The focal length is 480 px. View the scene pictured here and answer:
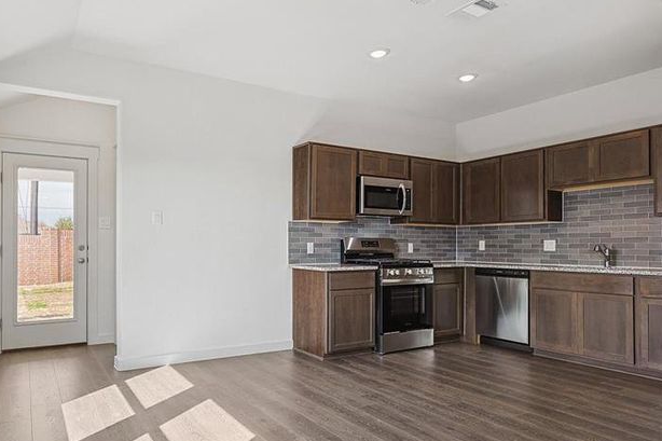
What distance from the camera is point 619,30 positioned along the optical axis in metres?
4.05

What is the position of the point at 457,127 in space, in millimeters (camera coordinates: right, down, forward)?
(1666, -1233, 6845)

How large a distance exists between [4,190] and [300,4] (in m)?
3.49

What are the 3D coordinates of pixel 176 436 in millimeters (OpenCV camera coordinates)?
(-883, 1231, 2615)

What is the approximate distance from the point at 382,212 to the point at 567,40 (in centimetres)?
227

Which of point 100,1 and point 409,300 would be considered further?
point 409,300

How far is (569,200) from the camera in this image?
5544 millimetres

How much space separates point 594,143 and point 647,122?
502 mm

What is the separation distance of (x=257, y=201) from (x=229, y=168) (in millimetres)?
438

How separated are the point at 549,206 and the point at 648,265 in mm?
1020

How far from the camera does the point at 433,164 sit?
19.9ft

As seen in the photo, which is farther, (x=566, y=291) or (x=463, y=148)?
(x=463, y=148)

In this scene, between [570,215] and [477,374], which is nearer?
[477,374]

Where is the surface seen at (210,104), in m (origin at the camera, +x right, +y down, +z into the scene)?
(-1.18, -1.13, 4.66)

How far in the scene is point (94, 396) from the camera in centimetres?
324

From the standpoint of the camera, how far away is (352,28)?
149 inches

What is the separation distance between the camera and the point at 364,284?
494 cm

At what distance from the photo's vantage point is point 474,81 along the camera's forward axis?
510cm

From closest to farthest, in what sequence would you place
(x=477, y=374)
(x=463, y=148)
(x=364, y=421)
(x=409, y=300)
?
(x=364, y=421)
(x=477, y=374)
(x=409, y=300)
(x=463, y=148)

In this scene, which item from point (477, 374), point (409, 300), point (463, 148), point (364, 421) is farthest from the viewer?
point (463, 148)

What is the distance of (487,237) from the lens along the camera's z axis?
21.0 feet

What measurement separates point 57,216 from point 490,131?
524 centimetres

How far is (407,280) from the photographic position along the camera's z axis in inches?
205
